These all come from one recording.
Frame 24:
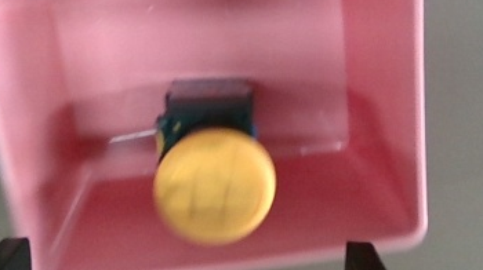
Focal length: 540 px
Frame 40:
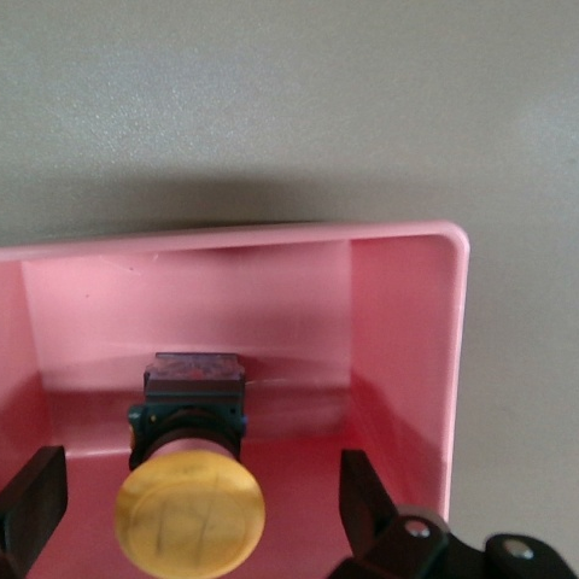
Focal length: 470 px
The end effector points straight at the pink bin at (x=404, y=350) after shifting 0.07 m to the right and 0.04 m up.
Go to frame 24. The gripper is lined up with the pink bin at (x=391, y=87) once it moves 0.07 m to the right and 0.04 m up.
